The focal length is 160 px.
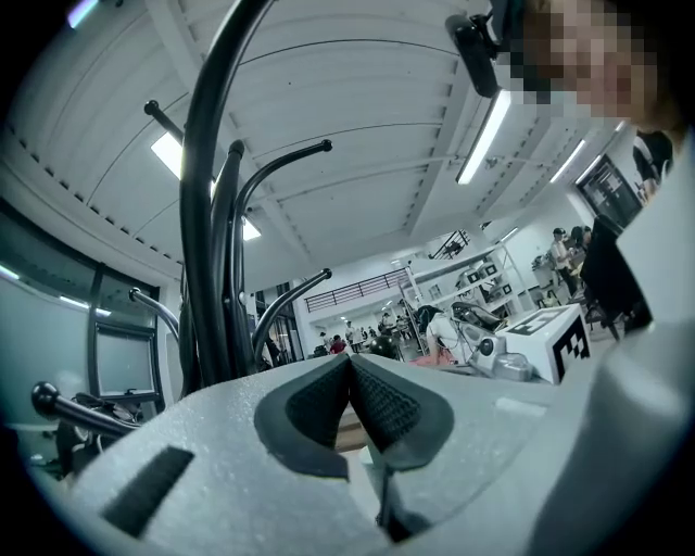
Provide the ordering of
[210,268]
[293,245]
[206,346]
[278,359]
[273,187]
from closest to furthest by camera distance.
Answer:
[206,346]
[210,268]
[273,187]
[293,245]
[278,359]

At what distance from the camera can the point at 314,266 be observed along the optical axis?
116.22 inches

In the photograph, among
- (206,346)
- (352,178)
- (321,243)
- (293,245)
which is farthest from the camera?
(321,243)

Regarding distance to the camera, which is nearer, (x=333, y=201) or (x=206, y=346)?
(x=206, y=346)

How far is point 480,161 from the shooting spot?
1316 millimetres

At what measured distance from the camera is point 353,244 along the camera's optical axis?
3.006 m

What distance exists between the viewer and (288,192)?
1.560 metres

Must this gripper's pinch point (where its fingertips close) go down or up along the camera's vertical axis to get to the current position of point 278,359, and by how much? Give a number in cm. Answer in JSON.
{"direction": "down", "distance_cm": 207.1}

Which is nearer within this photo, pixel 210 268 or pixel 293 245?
pixel 210 268

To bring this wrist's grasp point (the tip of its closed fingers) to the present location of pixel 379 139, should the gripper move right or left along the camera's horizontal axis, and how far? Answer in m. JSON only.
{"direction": "right", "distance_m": 0.292}

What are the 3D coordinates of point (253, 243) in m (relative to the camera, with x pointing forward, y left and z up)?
(2.153, 1.372, 0.444)

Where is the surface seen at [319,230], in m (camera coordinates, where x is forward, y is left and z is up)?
(2.376, 0.430, 0.653)

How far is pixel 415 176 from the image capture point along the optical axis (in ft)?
6.103

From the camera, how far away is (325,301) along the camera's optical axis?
14.554 feet

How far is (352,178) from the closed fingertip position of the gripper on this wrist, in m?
1.941

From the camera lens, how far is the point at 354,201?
203.0 cm

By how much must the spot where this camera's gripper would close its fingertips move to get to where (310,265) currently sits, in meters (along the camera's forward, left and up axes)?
(2.825, 0.712, 0.217)

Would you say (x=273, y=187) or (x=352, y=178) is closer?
(x=273, y=187)

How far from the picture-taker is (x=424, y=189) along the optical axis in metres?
2.014

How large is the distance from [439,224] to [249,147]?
3.247 m

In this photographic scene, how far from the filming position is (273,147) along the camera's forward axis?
43.65 inches

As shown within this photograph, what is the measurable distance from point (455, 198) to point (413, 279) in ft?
5.802

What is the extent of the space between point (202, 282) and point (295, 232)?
2295 mm

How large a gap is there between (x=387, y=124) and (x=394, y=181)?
0.773 m

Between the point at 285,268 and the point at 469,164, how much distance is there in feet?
10.372

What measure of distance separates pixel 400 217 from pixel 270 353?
3851 mm

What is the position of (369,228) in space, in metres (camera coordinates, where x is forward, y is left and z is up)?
(2.714, -0.359, 0.782)
